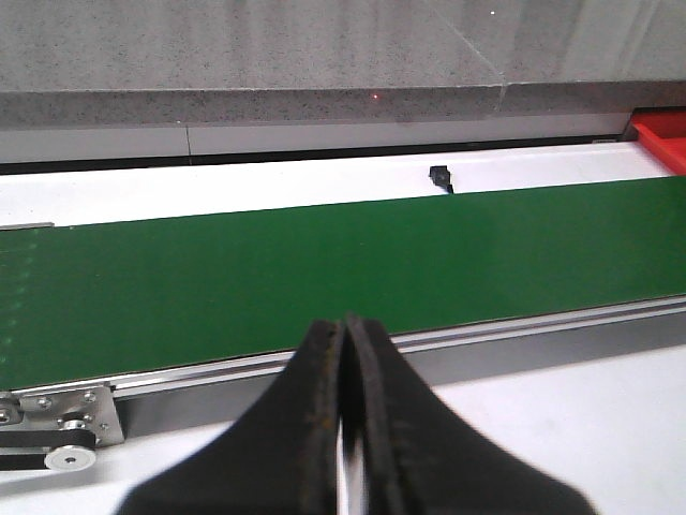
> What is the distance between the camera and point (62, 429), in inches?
I'd say 13in.
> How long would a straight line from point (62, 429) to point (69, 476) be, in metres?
Roughly 0.04m.
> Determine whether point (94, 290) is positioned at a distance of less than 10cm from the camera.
No.
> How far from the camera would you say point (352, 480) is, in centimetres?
11cm.
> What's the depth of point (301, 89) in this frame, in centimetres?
Looks like 57cm.
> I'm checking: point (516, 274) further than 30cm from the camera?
Yes.
